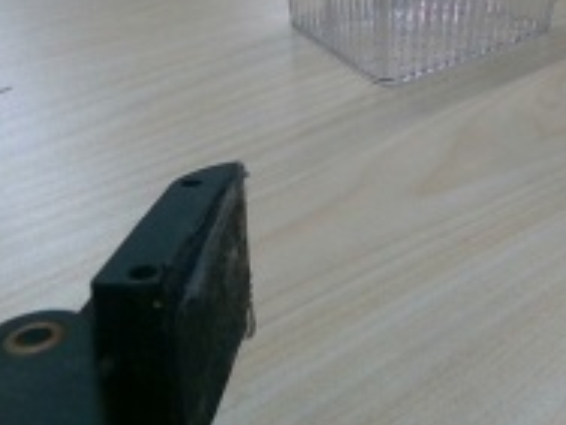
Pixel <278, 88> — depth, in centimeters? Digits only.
26.4
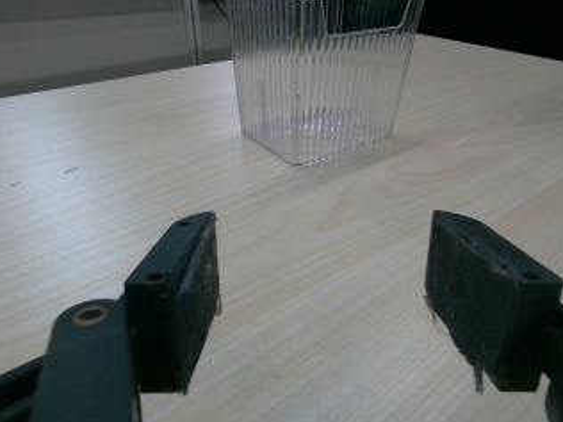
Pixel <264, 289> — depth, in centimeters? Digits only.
17.6
